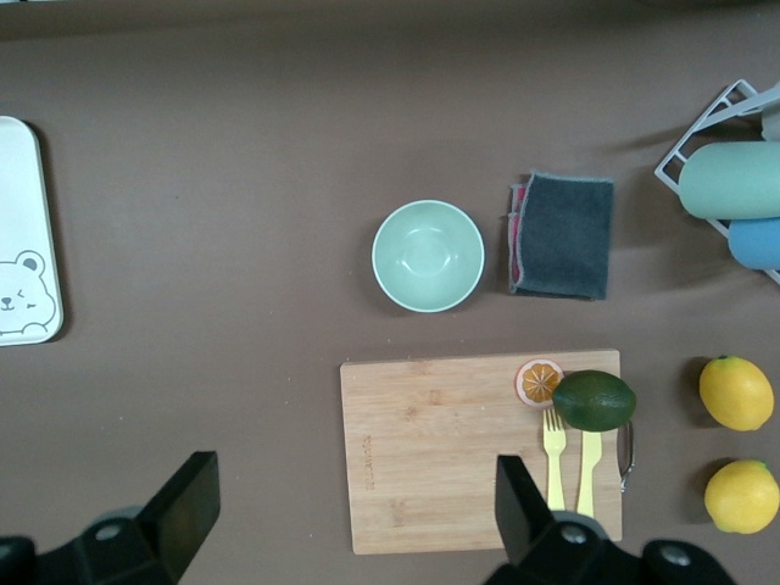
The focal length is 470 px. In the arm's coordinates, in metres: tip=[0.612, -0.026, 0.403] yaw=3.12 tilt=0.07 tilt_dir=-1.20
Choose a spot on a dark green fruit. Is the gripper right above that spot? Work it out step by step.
Dark green fruit: pixel (594, 401)
Going straight down, the gripper lands at: (390, 327)
Error right in the picture ≈ 0.216 m
Error up in the picture ≈ -0.071 m
Picture right, in the arm's axes = (cos(yaw), sin(yaw)) = (cos(3.12), sin(3.12)) = (-1.000, 0.022)
Picture up, in the arm's axes = (-sin(yaw), cos(yaw)) = (-0.022, -1.000)
Move = error right * picture right + error up * picture up = 0.216 * (-1.000, 0.022) + (-0.071) * (-0.022, -1.000) = (-0.214, 0.076) m
Target = tip + move = (0.612, -0.026) + (-0.214, 0.076) = (0.398, 0.050) m
Distance to move = sqrt((-0.214)^2 + 0.076^2) = 0.227 m
Lined up (within 0.02 m)? 0.227 >= 0.02, so no
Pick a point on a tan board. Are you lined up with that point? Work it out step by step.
Tan board: pixel (429, 423)
Going straight down, the gripper lands at: (390, 327)
Error right in the picture ≈ 0.046 m
Error up in the picture ≈ -0.113 m
Picture right, in the arm's axes = (cos(yaw), sin(yaw)) = (cos(3.12), sin(3.12)) = (-1.000, 0.022)
Picture up, in the arm's axes = (-sin(yaw), cos(yaw)) = (-0.022, -1.000)
Move = error right * picture right + error up * picture up = 0.046 * (-1.000, 0.022) + (-0.113) * (-0.022, -1.000) = (-0.044, 0.114) m
Target = tip + move = (0.612, -0.026) + (-0.044, 0.114) = (0.568, 0.088) m
Distance to move = sqrt((-0.044)^2 + 0.114^2) = 0.122 m
Lined up (within 0.02 m)? 0.122 >= 0.02, so no
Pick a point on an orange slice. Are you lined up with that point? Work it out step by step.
Orange slice: pixel (540, 377)
Going straight down, the gripper lands at: (390, 327)
Error right in the picture ≈ 0.174 m
Error up in the picture ≈ -0.057 m
Picture right, in the arm's axes = (cos(yaw), sin(yaw)) = (cos(3.12), sin(3.12)) = (-1.000, 0.022)
Picture up, in the arm's axes = (-sin(yaw), cos(yaw)) = (-0.022, -1.000)
Move = error right * picture right + error up * picture up = 0.174 * (-1.000, 0.022) + (-0.057) * (-0.022, -1.000) = (-0.173, 0.061) m
Target = tip + move = (0.612, -0.026) + (-0.173, 0.061) = (0.439, 0.035) m
Distance to move = sqrt((-0.173)^2 + 0.061^2) = 0.183 m
Lined up (within 0.02 m)? 0.183 >= 0.02, so no
